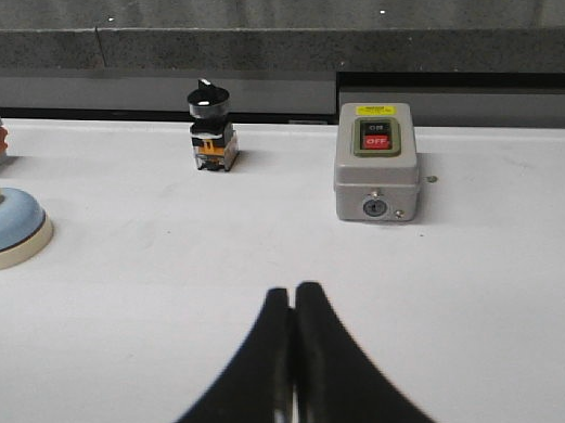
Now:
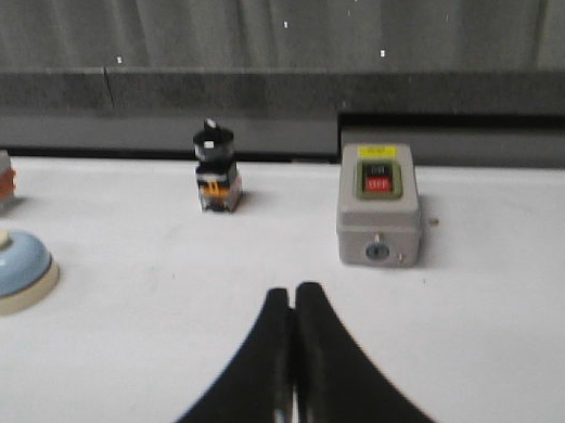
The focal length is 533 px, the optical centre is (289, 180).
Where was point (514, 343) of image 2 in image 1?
[511, 296]
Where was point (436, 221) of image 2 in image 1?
[435, 178]
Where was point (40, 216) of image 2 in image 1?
[33, 174]
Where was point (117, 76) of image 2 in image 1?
[109, 36]
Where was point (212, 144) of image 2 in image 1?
[206, 104]
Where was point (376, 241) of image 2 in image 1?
[374, 197]
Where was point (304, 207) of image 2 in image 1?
[301, 167]
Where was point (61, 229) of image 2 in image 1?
[54, 188]
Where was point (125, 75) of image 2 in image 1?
[117, 35]
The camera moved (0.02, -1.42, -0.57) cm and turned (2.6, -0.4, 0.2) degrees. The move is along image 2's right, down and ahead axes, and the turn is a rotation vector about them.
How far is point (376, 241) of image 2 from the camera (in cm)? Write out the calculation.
Same point in image 1: (374, 197)
Lens distortion: small
Corrected for the turn = (374, 197) rotated by (-2.6, 0.4, -0.2) degrees = (378, 221)
Disparity in y = 221 − 241 = -20 px
Pixels from centre = 221 − 180 = 41 px
Depth = (focal length × move down − pixels from centre × move ahead) ÷ disparity = (533 × (-1.42) − 41 × (-0.57)) ÷ (-20) = (-756.86 − (-23.37)) ÷ (-20) = -733.49 ÷ (-20) = 36.7 cm
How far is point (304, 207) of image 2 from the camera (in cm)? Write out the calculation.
Same point in image 1: (301, 167)
Lens distortion: small
Corrected for the turn = (301, 167) rotated by (-2.6, 0.4, -0.2) degrees = (305, 191)
Disparity in y = 191 − 207 = -16 px
Pixels from centre = 191 − 180 = 11 px
Depth = (focal length × move down − pixels from centre × move ahead) ÷ disparity = (533 × (-1.42) − 11 × (-0.57)) ÷ (-16) = (-756.86 − (-6.27)) ÷ (-16) = -750.59 ÷ (-16) = 46.9 cm
